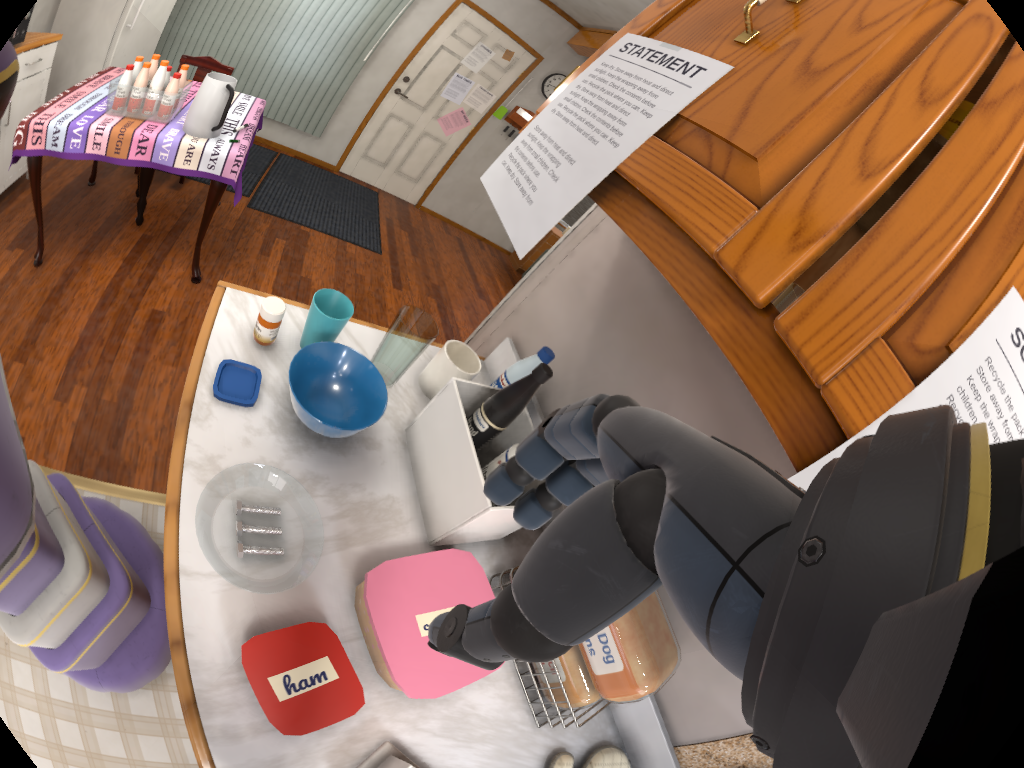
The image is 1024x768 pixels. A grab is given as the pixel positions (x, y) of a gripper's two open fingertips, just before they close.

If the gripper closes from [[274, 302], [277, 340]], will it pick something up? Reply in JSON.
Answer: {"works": true}

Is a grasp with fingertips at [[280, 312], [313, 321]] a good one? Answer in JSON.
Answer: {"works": false, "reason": "finger_hits_object"}

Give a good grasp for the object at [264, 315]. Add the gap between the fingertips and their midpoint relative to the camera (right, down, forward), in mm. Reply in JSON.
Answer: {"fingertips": [[252, 314], [286, 325]], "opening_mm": 58, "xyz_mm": [-367, -97, 468]}

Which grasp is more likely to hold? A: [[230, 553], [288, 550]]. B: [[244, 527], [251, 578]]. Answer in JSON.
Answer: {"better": "A", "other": "blocked"}

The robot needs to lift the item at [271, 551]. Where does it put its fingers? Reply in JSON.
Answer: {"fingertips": [[231, 553], [287, 549]]}

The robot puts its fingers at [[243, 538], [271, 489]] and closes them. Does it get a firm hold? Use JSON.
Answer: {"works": false, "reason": "blocked"}

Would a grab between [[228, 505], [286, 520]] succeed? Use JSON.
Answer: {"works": true}

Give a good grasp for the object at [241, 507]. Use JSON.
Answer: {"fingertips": [[227, 502], [288, 521]]}

